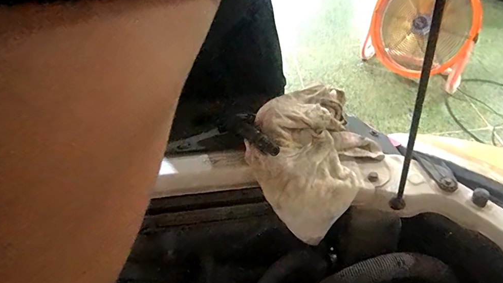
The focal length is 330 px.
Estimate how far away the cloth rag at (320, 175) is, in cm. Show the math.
Opposite edges: (269, 100), (342, 213)
Actual size ≈ 23.5 cm
Apparent size = √((342 − 269)² + (213 − 100)²) = 135 px
Depth = focal length × actual size ÷ apparent size = 330 × 23.5 ÷ 135 = 57.4 cm
